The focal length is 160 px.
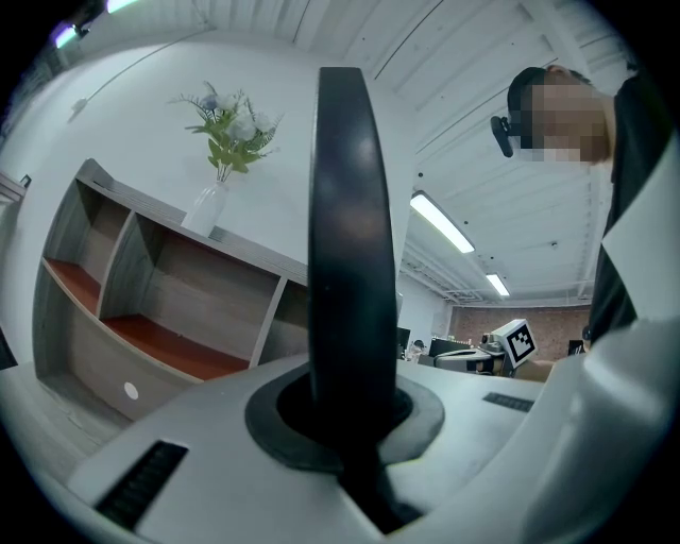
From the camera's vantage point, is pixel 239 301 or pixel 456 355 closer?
pixel 456 355

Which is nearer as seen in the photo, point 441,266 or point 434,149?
point 434,149

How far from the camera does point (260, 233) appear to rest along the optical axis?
0.365 meters

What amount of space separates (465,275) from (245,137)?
4161mm

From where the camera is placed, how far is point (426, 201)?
1.353m

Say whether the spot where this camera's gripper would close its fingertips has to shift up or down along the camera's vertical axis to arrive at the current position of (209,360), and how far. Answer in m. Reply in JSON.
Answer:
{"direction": "down", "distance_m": 0.122}

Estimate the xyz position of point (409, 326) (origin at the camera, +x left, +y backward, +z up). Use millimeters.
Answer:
(-1753, -3697, -1357)

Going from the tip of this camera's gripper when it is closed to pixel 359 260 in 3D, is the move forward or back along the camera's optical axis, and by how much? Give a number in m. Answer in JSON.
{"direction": "back", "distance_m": 0.053}

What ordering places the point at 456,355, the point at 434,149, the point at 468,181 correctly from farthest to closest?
1. the point at 468,181
2. the point at 434,149
3. the point at 456,355

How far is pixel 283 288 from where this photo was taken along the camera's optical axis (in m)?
0.253

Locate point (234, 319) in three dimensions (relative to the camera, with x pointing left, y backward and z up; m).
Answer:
(0.241, -0.325, -0.108)

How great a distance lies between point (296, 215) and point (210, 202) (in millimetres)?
209

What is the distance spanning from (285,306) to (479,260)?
11.505 feet

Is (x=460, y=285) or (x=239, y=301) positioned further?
(x=460, y=285)

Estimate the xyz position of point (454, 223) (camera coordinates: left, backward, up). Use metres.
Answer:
(-1.257, -1.499, 0.533)

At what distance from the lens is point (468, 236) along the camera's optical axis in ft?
6.885

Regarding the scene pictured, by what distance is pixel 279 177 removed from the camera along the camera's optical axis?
0.398m

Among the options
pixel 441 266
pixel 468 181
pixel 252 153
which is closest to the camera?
pixel 252 153

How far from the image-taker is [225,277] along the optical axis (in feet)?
1.073

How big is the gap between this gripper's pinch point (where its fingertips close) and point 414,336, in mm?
4412

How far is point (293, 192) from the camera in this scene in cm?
41.1

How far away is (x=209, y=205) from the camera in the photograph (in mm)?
256

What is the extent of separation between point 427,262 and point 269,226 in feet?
10.878

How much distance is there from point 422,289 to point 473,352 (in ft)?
14.007

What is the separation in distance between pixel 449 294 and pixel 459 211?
308.0 centimetres

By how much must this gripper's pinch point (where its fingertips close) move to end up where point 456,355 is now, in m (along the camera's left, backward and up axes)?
(-0.222, -0.143, -0.110)

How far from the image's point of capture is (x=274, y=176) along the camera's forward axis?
1.284 ft
